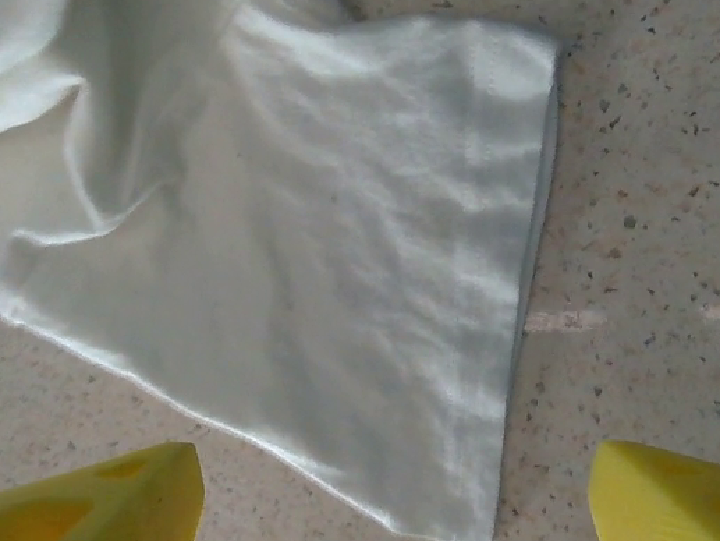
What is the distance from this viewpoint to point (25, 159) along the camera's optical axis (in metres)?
0.212

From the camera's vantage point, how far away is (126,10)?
18.0 centimetres

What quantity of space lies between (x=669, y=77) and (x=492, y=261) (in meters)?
0.069

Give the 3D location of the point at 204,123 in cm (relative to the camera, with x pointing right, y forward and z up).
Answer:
(-5.3, 18.6, 5.0)

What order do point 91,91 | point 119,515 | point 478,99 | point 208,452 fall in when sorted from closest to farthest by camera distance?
point 119,515, point 478,99, point 91,91, point 208,452

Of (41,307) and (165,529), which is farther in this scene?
(41,307)

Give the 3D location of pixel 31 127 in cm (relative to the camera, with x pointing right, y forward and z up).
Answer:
(-12.3, 20.9, 5.4)

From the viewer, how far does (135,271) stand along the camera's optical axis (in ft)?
0.720

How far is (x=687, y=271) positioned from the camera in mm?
151

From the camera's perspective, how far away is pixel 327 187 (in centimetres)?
17.9

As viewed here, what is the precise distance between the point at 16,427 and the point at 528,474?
0.254 metres

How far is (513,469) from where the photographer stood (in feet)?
0.639

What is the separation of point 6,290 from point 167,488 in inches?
6.54

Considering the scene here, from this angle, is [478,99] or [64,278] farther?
[64,278]

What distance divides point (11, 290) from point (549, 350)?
0.647 ft

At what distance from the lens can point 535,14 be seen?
141 mm

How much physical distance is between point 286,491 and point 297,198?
131mm

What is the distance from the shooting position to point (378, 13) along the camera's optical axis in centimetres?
15.4

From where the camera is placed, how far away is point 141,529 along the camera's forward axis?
0.076 m

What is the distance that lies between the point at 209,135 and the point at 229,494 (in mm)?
160

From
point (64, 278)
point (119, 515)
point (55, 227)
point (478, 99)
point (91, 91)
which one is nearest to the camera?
point (119, 515)

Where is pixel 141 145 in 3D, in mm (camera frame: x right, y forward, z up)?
(-77, 195, 44)

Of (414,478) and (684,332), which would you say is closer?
(684,332)
